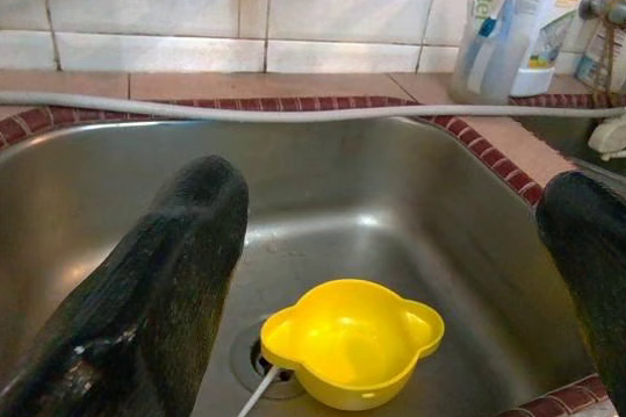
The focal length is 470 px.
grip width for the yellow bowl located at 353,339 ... 10.8 centimetres
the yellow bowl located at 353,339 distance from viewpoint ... 40.2 centimetres
